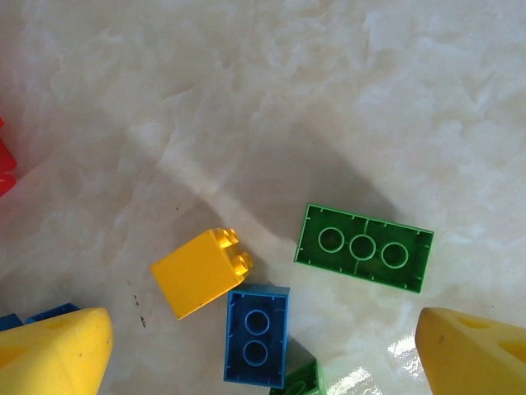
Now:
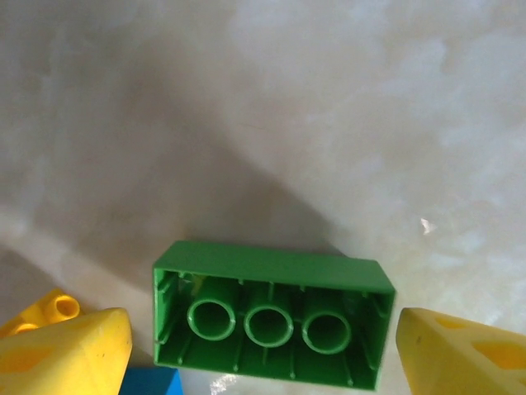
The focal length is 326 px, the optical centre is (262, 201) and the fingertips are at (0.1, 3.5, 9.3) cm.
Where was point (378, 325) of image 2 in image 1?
[423, 253]
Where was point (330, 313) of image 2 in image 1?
[397, 243]
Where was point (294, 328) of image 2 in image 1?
[376, 250]
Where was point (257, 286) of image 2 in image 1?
[358, 223]
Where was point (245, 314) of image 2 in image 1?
[350, 239]
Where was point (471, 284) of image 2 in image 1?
[477, 257]
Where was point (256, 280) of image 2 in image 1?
[360, 217]
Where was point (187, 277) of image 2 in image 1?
[324, 211]
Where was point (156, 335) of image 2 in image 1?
[299, 244]
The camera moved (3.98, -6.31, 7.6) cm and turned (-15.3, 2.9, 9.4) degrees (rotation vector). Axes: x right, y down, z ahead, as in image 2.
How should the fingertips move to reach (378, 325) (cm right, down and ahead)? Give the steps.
Same point in image 1: (423, 253)
Lens distortion: small
Corrected for the turn = (423, 253) rotated by (15.3, -2.9, -9.4) degrees = (403, 140)
Shift in y = 140 - 325 = -185 px
Pixels from centre = 140 - 201 = -61 px
Depth = (focal length * move down - pixels from centre * move ahead) / shift = (326 * (-6.31) - (-61) * 7.6) / (-185) = (-2057.06 - (-463.6)) / (-185) = -1593.46 / (-185) = 8.6 cm
Right of the camera = (x - centre x) * depth / focal length = (378 - 262) * 8.6 / 326 = 3.1 cm
Down from the camera = (y - centre y) * depth / focal length = (325 - 201) * 8.6 / 326 = 3.3 cm
Offset = (right, down, depth) - fingertips = (3.1, 3.3, 8.6) - (0.1, 3.5, 9.3) = (3.0, -0.2, -0.7) cm
Between the fingers? maybe
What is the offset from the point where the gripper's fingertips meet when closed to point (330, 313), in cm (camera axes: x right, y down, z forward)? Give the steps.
Same point in image 1: (397, 243)
Lens distortion: small
Corrected for the turn = (397, 243) rotated by (15.3, -2.9, -9.4) degrees = (377, 135)
Shift in y = 135 - 313 = -178 px
Pixels from centre = 135 - 201 = -66 px
Depth = (focal length * move down - pixels from centre * move ahead) / shift = (326 * (-6.31) - (-66) * 7.6) / (-178) = (-2057.06 - (-501.6)) / (-178) = -1555.46 / (-178) = 8.7 cm
Right of the camera = (x - centre x) * depth / focal length = (330 - 262) * 8.7 / 326 = 1.8 cm
Down from the camera = (y - centre y) * depth / focal length = (313 - 201) * 8.7 / 326 = 3.0 cm
Offset = (right, down, depth) - fingertips = (1.8, 3.0, 8.7) - (0.1, 3.5, 9.3) = (1.7, -0.5, -0.6) cm
Between the fingers? yes
